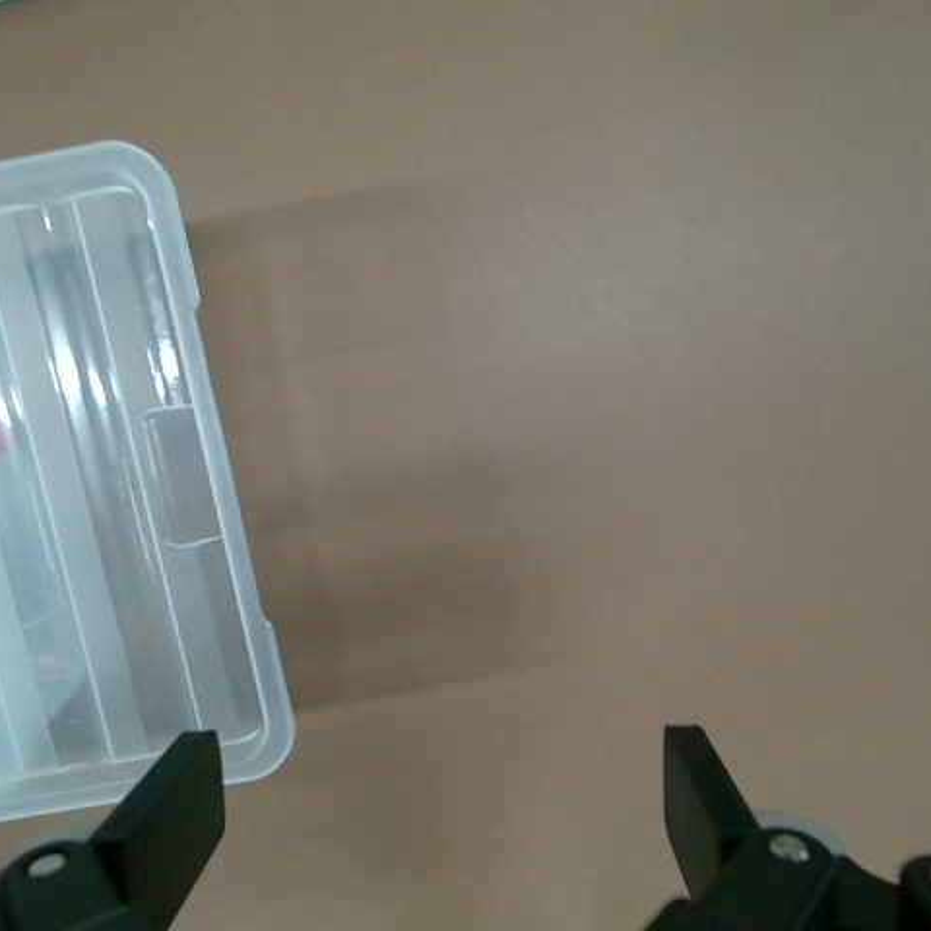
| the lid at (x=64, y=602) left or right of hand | left |
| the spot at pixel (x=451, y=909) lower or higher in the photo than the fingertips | lower |
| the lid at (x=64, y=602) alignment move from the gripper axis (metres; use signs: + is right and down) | [-0.28, 0.07] |
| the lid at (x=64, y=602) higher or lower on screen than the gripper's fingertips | higher |
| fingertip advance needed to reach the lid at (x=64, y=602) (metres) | 0.34 |
